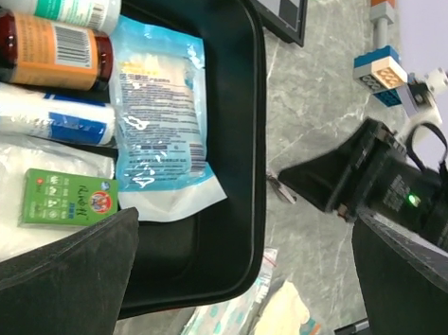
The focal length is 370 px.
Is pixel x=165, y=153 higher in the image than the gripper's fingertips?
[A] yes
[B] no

A

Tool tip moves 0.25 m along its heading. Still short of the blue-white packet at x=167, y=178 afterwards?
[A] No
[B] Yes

A

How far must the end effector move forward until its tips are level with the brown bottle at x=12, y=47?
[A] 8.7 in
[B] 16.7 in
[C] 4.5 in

C

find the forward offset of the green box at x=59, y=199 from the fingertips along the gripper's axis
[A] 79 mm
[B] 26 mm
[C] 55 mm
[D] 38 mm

C

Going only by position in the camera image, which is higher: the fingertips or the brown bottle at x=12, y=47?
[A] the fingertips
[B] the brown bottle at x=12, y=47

B

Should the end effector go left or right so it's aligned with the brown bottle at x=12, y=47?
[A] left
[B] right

A

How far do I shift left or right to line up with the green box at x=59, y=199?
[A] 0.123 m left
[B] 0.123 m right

A

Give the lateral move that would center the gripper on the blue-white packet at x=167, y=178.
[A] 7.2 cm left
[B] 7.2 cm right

A

